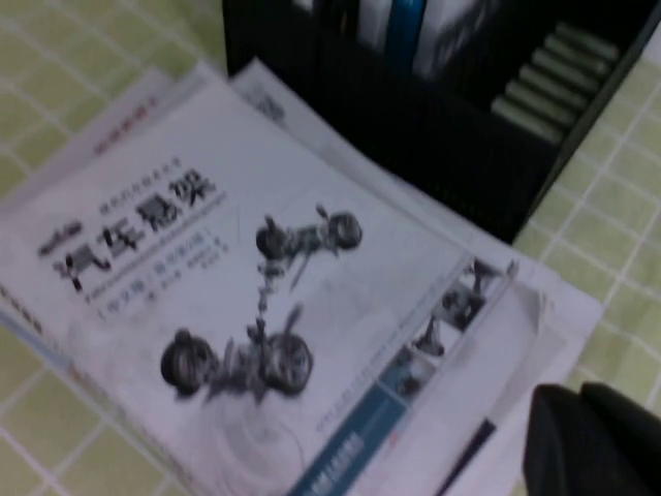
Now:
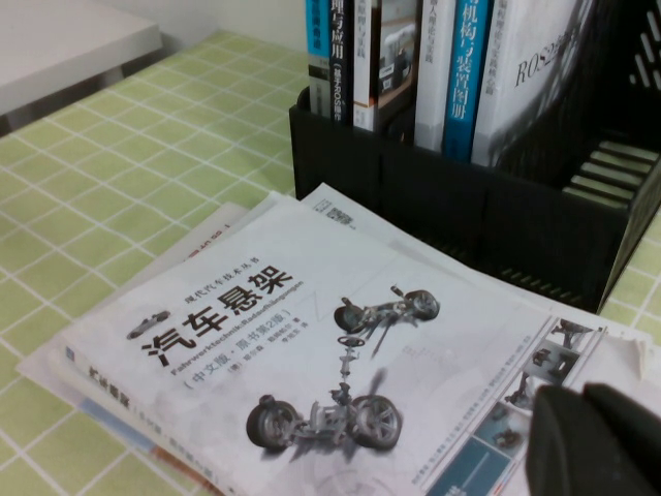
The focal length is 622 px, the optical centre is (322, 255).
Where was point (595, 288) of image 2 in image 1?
[515, 219]
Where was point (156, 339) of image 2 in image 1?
[68, 257]
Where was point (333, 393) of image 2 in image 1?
[248, 329]
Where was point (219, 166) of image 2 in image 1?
[141, 12]
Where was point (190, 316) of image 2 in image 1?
[105, 230]
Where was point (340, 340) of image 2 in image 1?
[260, 268]
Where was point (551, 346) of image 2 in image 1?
[461, 289]
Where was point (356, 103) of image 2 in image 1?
out of view
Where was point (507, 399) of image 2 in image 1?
[413, 343]
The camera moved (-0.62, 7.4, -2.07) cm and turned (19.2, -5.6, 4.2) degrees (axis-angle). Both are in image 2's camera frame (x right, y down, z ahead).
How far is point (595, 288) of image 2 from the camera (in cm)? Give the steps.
Same point in image 1: (515, 219)
Lens distortion: small
With the camera's turn undone = (515, 219) rotated by (-19.2, 5.6, -4.2) degrees = (597, 417)
Shift in y = 417 − 288 = 129 px
Pixels from centre = 417 − 255 = 162 px
Depth = (focal length × move down − pixels from centre × move ahead) ÷ shift = (622 × 7.4 − 162 × (-2.07)) ÷ 129 = (4602.8 − (-335.34)) ÷ 129 = 4938.14 ÷ 129 = 38.3 cm
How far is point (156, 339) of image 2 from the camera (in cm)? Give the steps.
Same point in image 1: (68, 257)
Lens distortion: small
With the camera's turn undone = (68, 257) rotated by (-19.2, 5.6, -4.2) degrees = (132, 487)
Shift in y = 487 − 339 = 148 px
Pixels from centre = 487 − 255 = 232 px
Depth = (focal length × move down − pixels from centre × move ahead) ÷ shift = (622 × 7.4 − 232 × (-2.07)) ÷ 148 = (4602.8 − (-480.24)) ÷ 148 = 5083.04 ÷ 148 = 34.3 cm
